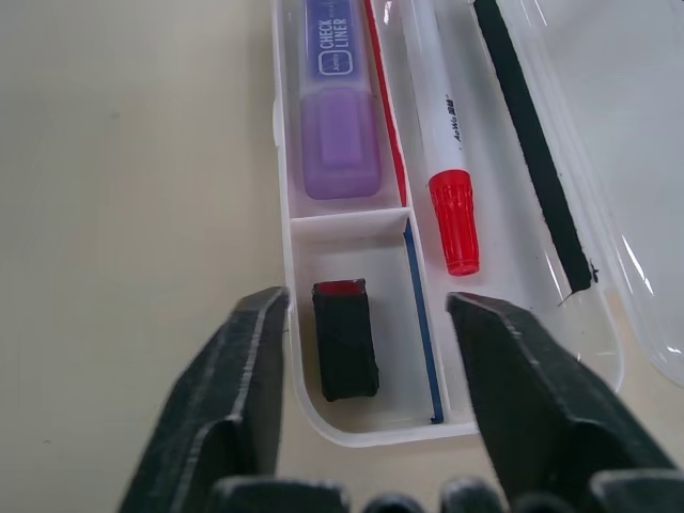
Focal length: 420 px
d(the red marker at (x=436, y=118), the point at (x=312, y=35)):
55 mm
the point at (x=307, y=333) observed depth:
124 mm
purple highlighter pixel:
(x=339, y=106)
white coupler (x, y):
Not in this picture
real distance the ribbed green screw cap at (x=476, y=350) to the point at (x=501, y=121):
No ribbed green screw cap visible
